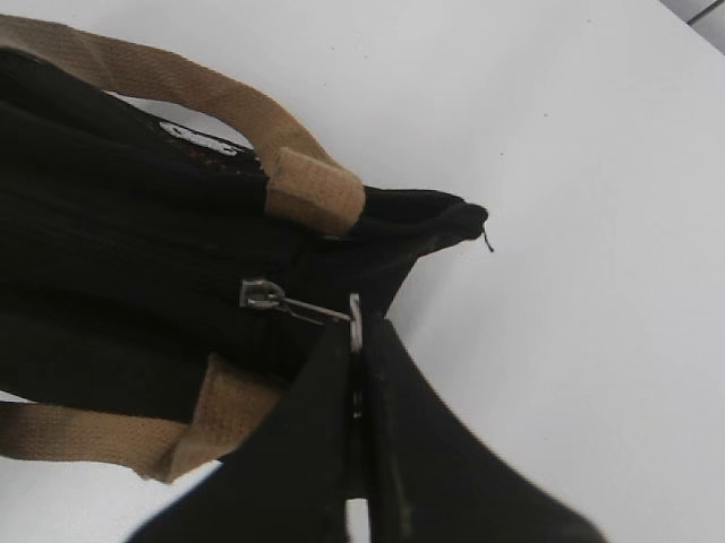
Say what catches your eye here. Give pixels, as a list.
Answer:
- zipper (262, 296)

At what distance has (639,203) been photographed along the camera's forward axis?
0.375 metres

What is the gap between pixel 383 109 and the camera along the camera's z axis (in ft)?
1.196

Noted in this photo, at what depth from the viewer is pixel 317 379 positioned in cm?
9.2

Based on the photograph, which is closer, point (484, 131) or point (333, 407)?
point (333, 407)

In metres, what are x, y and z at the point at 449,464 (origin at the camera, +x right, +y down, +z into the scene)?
(0.010, 0.027, 0.070)

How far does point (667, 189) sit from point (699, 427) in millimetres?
156

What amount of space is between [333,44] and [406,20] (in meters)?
0.051

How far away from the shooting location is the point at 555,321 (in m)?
0.357

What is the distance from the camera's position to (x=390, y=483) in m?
0.066

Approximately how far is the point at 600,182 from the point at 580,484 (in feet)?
0.639

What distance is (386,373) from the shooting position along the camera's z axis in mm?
94

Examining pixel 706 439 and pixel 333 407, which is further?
pixel 706 439

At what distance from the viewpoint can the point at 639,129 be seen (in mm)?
380

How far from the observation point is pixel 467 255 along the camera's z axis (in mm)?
356

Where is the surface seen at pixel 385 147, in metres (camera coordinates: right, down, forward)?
(0.013, -0.067, 0.360)

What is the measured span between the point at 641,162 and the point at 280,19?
0.259 m
